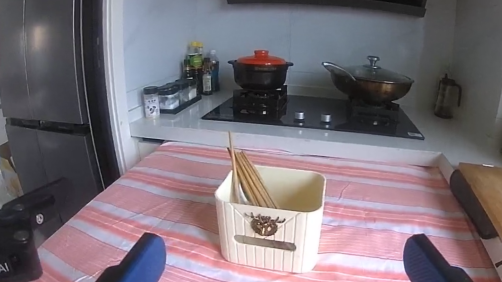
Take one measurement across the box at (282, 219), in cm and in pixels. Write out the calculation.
Real span ~ 15.4 cm
Endpoints: (217, 211), (321, 224)
Span in pixels = sqrt((321 - 217)**2 + (224 - 211)**2) = 105 px
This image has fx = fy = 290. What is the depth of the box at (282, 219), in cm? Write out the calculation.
Depth = focal length * real span / span in pixels = 290 * 15.4 / 105 = 42.5 cm
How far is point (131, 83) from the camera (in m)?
0.90
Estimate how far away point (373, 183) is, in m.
0.71
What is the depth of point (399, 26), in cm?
117.0
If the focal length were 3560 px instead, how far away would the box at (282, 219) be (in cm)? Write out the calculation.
Depth = focal length * real span / span in pixels = 3560 * 15.4 / 105 = 522.1 cm
